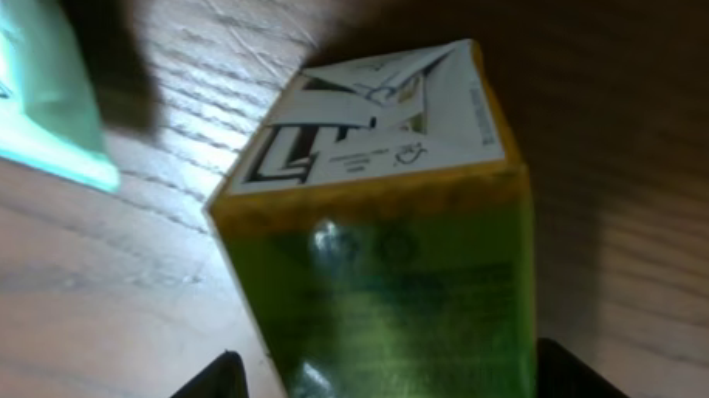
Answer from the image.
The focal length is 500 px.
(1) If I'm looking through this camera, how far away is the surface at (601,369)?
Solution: Around 14.8 centimetres.
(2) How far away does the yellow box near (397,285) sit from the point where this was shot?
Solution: Around 6.3 centimetres.
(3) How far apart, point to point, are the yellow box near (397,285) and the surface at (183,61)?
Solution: Around 7.3 centimetres.
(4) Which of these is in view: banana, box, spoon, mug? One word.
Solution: Box
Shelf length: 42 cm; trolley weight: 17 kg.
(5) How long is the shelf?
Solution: 42 cm
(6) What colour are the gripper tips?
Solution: The gripper tips are black.
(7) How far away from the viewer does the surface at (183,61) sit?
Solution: Around 10.7 centimetres.
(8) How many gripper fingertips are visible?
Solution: Two fingertips
